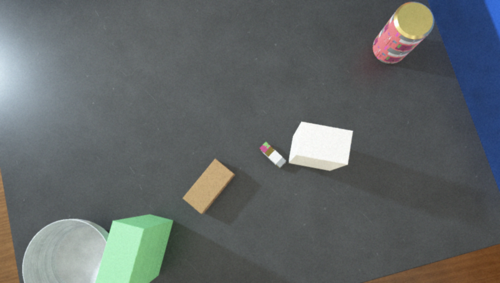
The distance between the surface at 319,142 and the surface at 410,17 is 26.4 centimetres.
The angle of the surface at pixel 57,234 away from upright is 23°.
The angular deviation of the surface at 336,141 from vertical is 90°.
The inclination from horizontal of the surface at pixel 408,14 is 0°.
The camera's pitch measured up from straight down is 9°.
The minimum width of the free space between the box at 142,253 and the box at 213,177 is 4.6 centimetres.
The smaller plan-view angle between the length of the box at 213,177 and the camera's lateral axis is 51°.
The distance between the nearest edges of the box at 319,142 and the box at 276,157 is 0.5 centimetres.
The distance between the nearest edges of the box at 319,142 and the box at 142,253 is 24.2 centimetres.
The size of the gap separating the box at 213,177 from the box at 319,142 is 10.3 centimetres.
